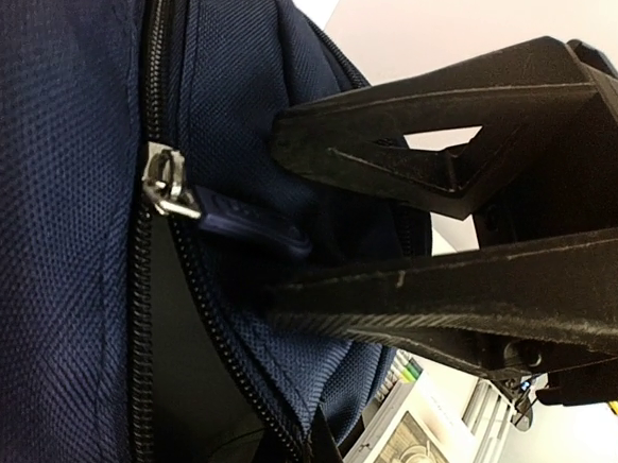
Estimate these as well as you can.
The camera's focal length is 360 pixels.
I need to know: is point [264, 199] nearer the camera than the metal slider seen at [167, 186] is? (yes/no)
Answer:
no
Depth of point [479, 255] from the viewer in millimeters? Just the number.
Answer:
57
How far does the camera sit from point [507, 15] in millimeters? Just the number.
Answer:
539
which is nearer, point [550, 18] or point [303, 39]
Answer:
point [303, 39]
Distance between point [264, 199] and the metal slider seen at [167, 186] please
[millimeters] Just the number.
Answer:
26
Of point [338, 459] and point [341, 161], which is a longer way from the camera?
Answer:
point [341, 161]
